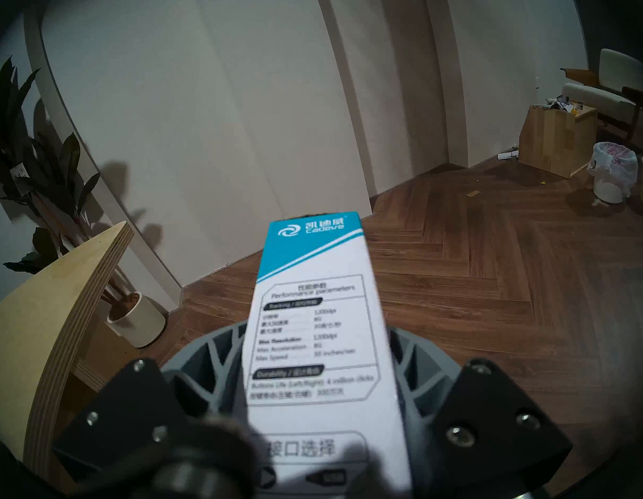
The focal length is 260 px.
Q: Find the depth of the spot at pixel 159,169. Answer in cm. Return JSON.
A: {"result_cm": 123.6}
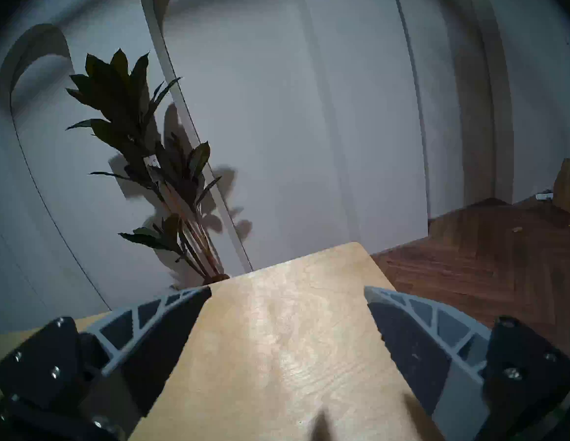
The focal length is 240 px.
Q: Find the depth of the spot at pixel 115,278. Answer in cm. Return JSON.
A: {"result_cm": 171.8}
